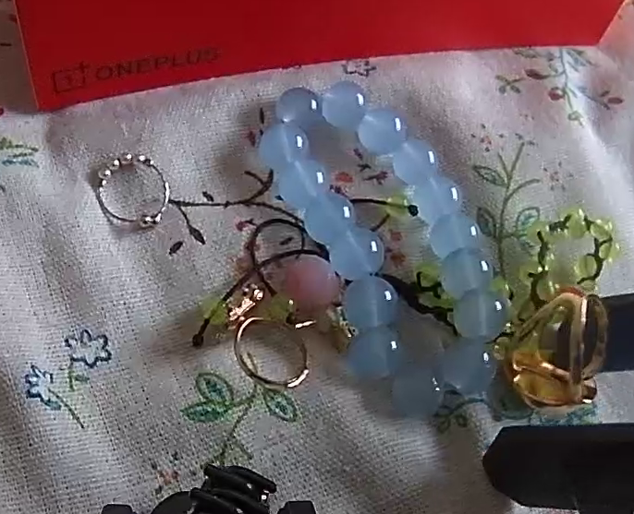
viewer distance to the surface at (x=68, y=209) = 14.4 centimetres
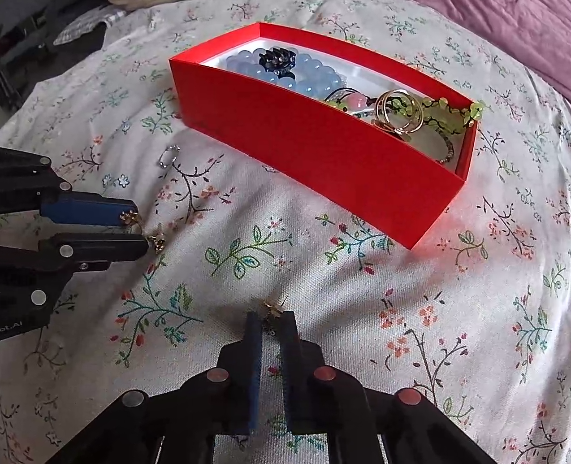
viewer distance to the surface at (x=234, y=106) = 14.4 centimetres
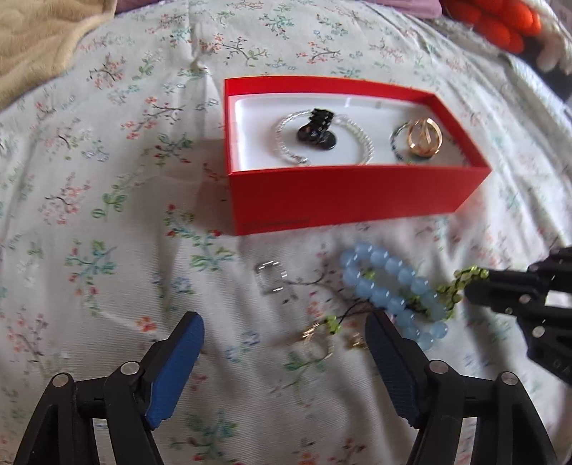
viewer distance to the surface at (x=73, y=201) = 15.4 centimetres
